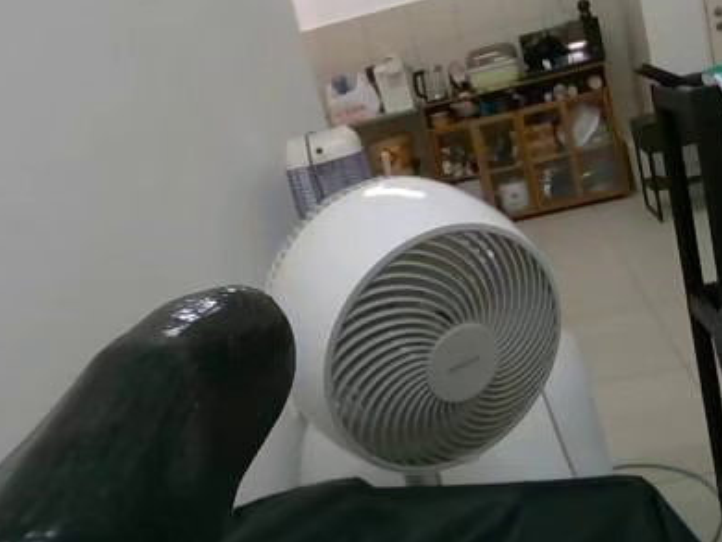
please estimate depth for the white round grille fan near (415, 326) 65 centimeters
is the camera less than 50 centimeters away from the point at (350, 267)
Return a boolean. False
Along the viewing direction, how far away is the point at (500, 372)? 70 centimeters
